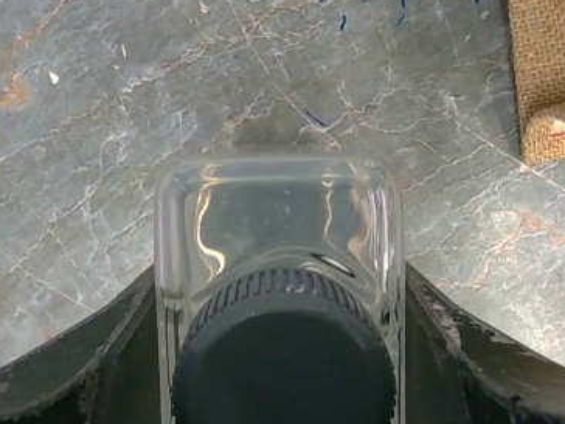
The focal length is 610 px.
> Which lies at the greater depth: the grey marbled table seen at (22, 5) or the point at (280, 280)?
The farther one is the grey marbled table seen at (22, 5).
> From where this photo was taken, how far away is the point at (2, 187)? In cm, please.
27.1 centimeters.
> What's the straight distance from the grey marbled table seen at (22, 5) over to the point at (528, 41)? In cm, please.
That's roughly 21.4 centimeters.
